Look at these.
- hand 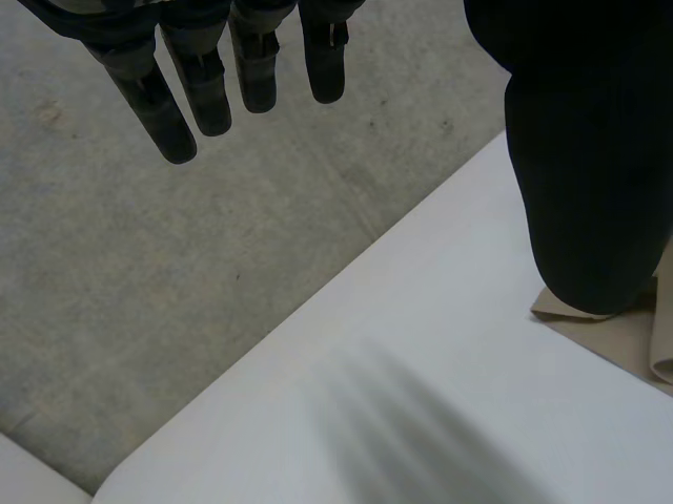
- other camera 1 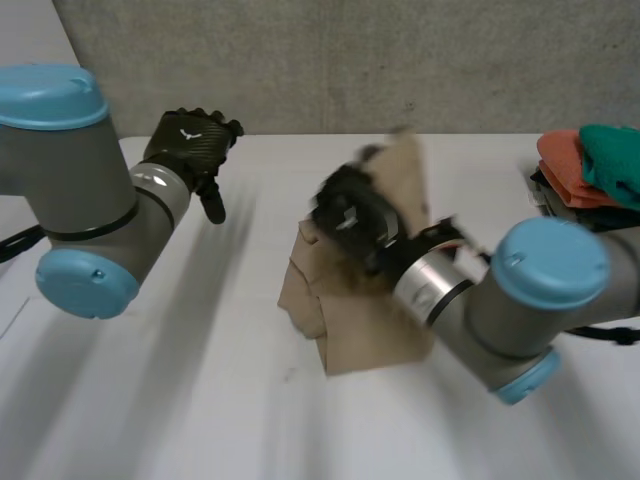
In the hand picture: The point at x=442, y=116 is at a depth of 68.0 cm.
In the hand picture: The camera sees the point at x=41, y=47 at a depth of 47.0 cm.
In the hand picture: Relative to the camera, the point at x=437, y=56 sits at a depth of 65.8 cm.
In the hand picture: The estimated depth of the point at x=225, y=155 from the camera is 56.3 cm.
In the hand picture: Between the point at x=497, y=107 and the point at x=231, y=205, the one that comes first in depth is the point at x=231, y=205.
